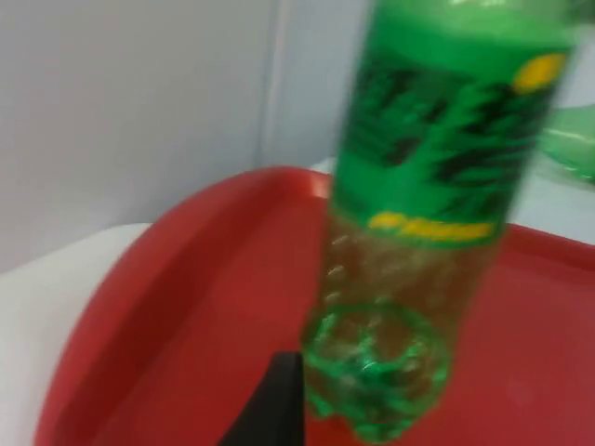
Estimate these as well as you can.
1. What is the Euclidean distance between the surface at (x=223, y=336) and the surface at (x=561, y=295), in cm?
19.7 cm
2. If I'm looking through this camera, how far away is the surface at (x=323, y=332), in cm?
22.1 cm
3. Report the depth value at the surface at (x=290, y=338). I need it in cm.
27.4 cm
4. Give me the range from the camera to the surface at (x=561, y=295). I need it in cm.
33.2 cm
5. Quick check: how far is the surface at (x=72, y=187) from the surface at (x=323, y=332), in cm?
16.1 cm
